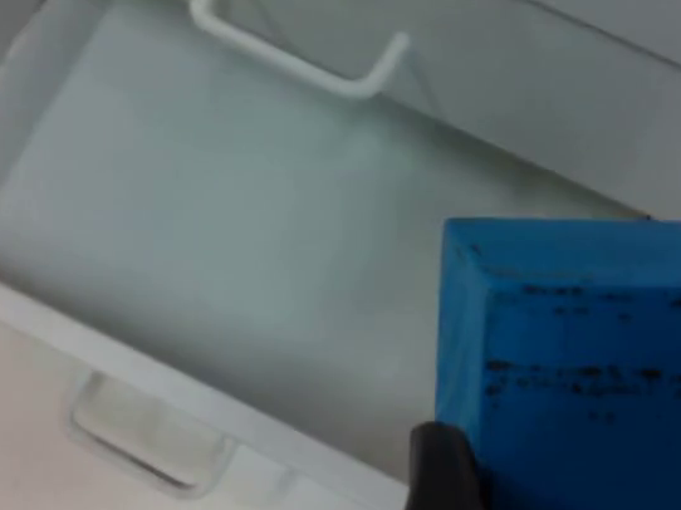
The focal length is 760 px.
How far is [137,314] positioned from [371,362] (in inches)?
4.23

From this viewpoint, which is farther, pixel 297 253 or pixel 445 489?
pixel 297 253

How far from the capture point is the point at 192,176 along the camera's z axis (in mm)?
364

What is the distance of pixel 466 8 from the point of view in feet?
0.742

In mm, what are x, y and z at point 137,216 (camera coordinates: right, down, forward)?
(-95, -18, 358)

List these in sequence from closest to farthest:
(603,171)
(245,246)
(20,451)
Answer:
(603,171) < (20,451) < (245,246)

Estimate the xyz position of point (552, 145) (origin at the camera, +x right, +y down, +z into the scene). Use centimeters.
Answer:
(7.2, -3.7, 26.3)

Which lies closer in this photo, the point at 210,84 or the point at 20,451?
the point at 20,451

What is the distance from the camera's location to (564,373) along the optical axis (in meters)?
0.100

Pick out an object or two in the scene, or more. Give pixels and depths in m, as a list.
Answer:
- block (584, 377): 0.100 m

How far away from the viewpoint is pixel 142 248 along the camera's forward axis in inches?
13.93

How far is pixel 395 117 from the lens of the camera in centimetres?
37.6

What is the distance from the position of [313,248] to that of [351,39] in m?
0.120

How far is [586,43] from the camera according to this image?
216 mm

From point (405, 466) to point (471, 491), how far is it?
0.245 m

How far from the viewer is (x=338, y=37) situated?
26.7cm

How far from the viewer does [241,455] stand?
1.075 feet

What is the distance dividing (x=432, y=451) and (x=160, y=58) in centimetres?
31.6
